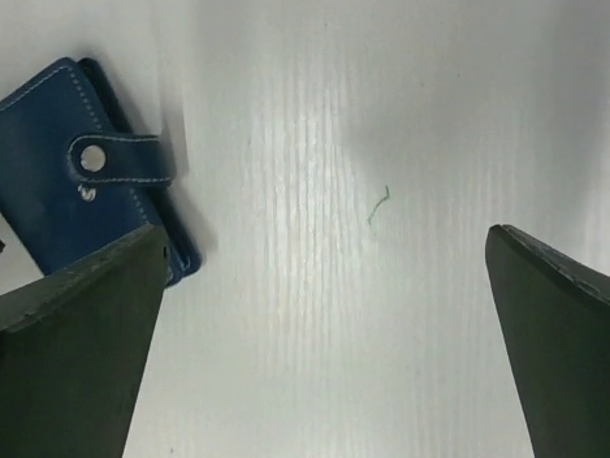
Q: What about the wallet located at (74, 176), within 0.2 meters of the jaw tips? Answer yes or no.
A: yes
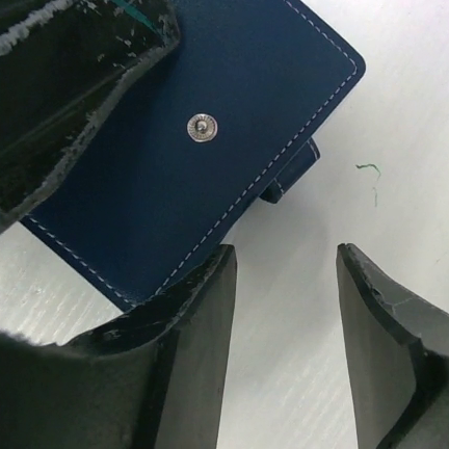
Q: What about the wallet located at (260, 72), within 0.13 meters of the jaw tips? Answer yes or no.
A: yes
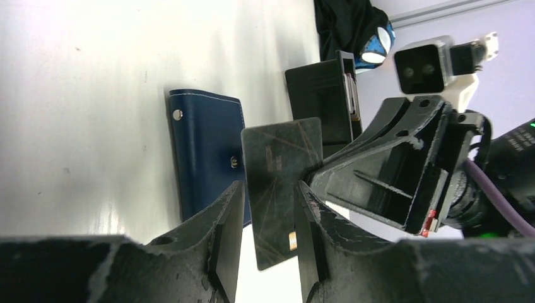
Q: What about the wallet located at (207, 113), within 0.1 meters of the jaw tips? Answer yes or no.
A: yes
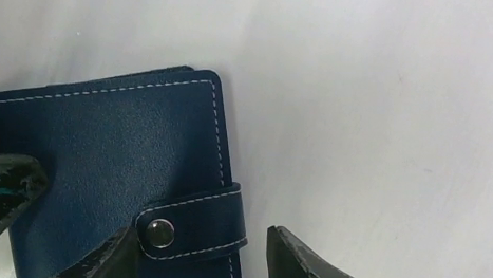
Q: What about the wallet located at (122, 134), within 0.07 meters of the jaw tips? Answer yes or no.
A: yes
